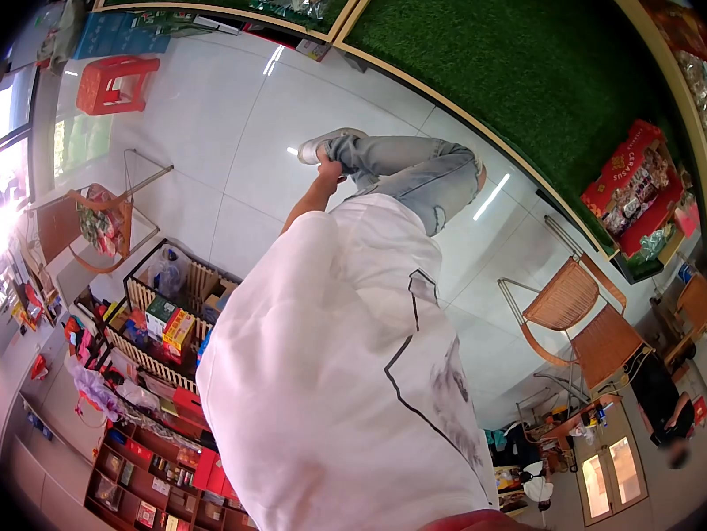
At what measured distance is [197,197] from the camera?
145.2cm

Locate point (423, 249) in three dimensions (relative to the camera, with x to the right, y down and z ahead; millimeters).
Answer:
(126, -29, 477)

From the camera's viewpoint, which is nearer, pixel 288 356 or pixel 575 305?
pixel 288 356

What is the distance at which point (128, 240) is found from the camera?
115.6 centimetres

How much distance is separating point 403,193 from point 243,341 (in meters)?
0.415

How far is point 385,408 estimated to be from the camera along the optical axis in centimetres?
17.0

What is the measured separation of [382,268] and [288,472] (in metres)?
0.320

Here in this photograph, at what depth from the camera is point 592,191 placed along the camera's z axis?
0.580 meters

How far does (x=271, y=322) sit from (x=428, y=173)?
0.478m

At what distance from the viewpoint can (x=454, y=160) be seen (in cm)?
56.8

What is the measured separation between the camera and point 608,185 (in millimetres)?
524

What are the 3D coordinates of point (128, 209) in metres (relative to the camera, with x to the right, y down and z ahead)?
(-1.191, -0.293, 1.039)

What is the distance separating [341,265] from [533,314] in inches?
50.52

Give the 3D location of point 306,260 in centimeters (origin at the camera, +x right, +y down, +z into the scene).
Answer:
(-4.1, -0.5, 23.8)

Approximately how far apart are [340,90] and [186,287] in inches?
67.12

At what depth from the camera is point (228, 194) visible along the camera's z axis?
1.405 metres

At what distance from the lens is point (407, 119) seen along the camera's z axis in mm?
1104

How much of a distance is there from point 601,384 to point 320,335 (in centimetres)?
159.7

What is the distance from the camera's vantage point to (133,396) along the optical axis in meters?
1.401
